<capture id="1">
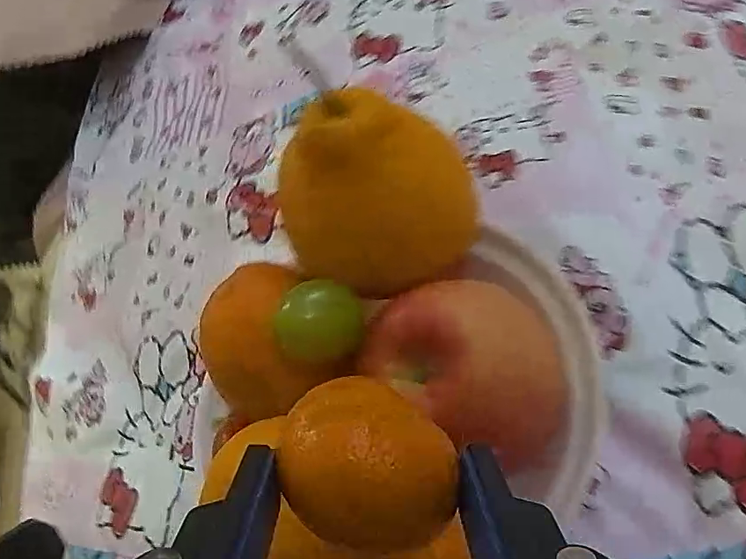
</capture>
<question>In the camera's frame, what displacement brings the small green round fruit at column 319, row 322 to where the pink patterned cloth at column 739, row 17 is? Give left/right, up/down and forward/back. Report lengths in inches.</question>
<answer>9.1 to the right, 6.9 up, 0.9 forward</answer>
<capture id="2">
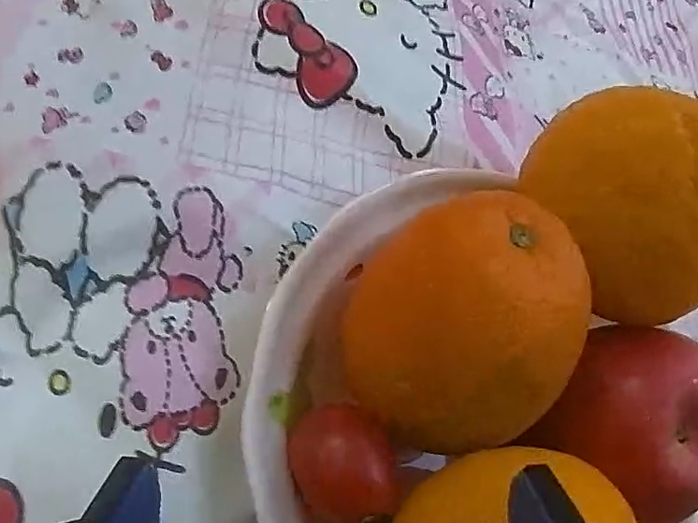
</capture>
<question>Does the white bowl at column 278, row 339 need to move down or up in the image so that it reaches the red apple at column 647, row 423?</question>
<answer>down</answer>
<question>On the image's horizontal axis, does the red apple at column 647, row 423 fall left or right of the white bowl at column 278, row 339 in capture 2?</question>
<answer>right</answer>
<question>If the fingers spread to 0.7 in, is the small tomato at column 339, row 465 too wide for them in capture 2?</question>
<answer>yes</answer>
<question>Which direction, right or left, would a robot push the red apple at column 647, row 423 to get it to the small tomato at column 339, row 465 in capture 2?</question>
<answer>left</answer>
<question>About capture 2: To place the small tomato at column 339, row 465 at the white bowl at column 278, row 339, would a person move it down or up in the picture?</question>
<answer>up</answer>
